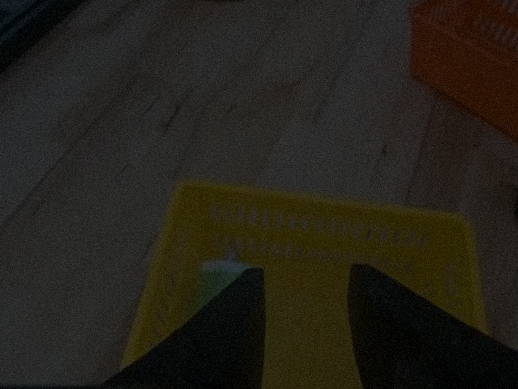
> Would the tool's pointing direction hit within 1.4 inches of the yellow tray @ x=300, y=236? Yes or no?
No
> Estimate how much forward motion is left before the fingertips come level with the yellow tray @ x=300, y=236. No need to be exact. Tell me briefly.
I'd say 6 inches.
